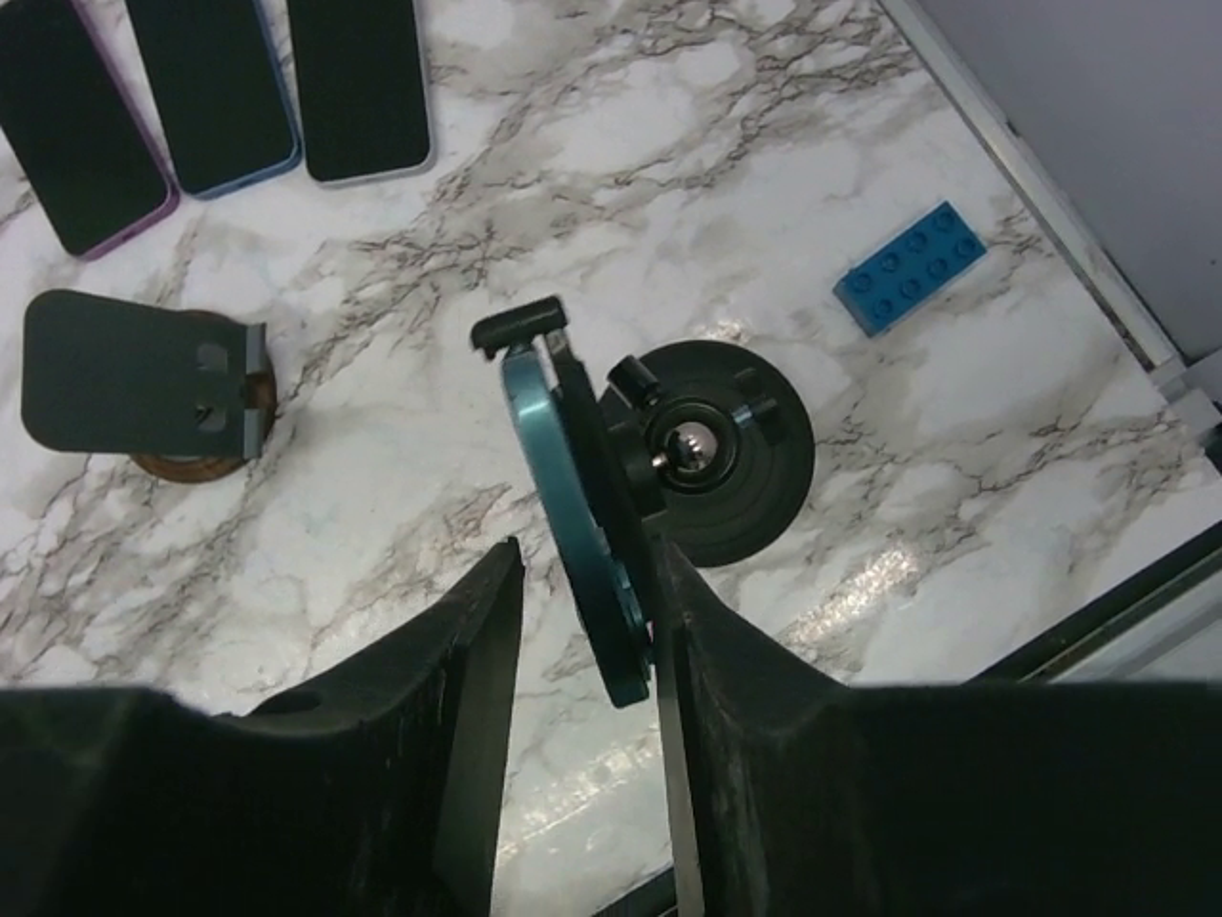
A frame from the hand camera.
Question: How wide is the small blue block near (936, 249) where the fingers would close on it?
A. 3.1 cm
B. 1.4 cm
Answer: A

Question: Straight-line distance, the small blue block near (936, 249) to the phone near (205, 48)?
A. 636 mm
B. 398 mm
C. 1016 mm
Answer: B

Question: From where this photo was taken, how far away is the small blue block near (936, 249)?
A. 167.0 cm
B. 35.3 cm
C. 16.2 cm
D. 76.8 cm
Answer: B

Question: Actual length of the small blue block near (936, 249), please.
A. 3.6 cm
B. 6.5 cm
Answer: B

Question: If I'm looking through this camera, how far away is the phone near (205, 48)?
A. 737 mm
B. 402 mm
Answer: B

